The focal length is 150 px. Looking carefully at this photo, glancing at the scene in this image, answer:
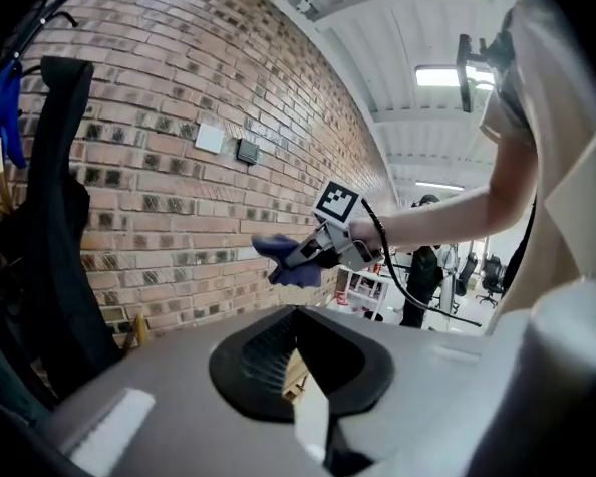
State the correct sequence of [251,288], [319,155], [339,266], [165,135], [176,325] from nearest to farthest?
[165,135] → [176,325] → [251,288] → [319,155] → [339,266]

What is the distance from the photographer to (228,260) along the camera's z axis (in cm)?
57.5

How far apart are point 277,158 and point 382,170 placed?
8.454 ft

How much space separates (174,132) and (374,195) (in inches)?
97.47

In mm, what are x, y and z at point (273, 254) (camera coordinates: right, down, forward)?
(-45, 30, 275)

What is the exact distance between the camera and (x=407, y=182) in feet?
11.321

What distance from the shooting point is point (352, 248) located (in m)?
0.242

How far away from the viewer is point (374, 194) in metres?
2.175

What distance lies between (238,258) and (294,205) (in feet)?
1.338

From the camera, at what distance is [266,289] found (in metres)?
0.787

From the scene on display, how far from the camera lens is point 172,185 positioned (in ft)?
1.178

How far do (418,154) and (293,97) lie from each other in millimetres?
3249

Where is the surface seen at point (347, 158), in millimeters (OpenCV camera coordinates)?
(441, -703, 1204)

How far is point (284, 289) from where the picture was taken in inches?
35.85

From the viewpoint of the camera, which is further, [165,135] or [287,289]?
[287,289]

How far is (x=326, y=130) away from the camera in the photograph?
2.918ft

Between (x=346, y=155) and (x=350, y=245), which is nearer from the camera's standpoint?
(x=350, y=245)

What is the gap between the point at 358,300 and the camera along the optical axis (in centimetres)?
161.3

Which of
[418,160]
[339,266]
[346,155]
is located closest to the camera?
[346,155]

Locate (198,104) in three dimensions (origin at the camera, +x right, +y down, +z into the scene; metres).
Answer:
(-0.320, -0.433, 0.332)

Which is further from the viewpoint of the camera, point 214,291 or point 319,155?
point 319,155

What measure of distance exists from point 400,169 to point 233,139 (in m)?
4.123

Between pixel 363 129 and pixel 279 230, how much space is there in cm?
160.2
